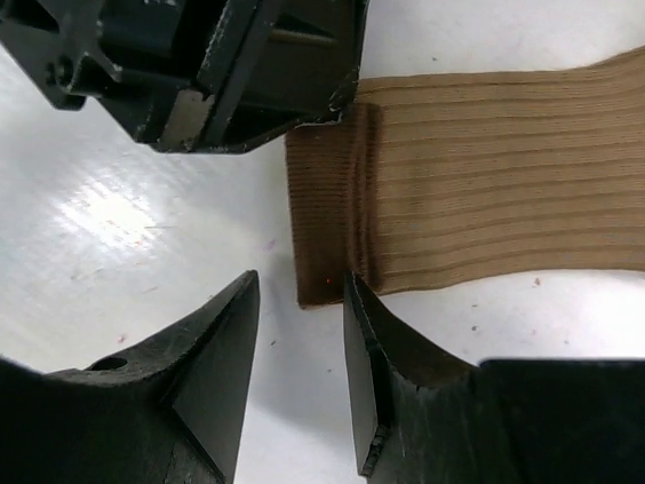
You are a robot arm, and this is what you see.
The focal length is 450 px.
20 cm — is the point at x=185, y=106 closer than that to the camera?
yes
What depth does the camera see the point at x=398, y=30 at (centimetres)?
Roughly 16.0 cm.
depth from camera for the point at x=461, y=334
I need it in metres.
0.181 m, roughly.
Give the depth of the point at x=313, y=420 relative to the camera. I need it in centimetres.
17.9 cm from the camera.
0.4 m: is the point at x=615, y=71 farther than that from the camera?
no
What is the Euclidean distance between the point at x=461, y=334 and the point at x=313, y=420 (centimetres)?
Around 6.8 cm, point to point.
